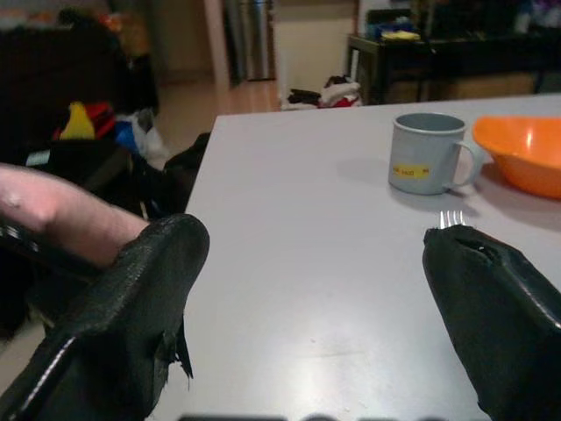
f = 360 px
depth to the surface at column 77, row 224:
24 in.
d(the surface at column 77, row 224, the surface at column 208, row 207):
12 in.
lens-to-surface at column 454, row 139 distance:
16 in.
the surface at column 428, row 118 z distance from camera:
18 in.
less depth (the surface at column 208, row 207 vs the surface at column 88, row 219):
The surface at column 208, row 207.
